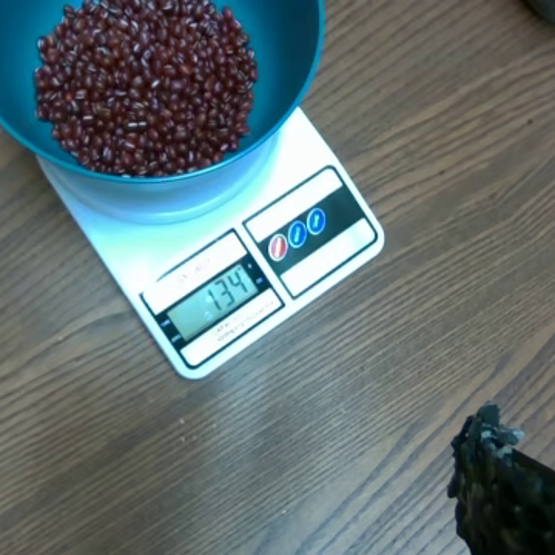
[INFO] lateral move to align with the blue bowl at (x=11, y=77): left: 11 cm
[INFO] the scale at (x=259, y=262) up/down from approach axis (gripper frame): down: 5 cm
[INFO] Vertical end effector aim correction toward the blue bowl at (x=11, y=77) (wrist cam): up
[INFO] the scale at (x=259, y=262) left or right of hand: right
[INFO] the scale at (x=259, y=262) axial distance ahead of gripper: 20 cm
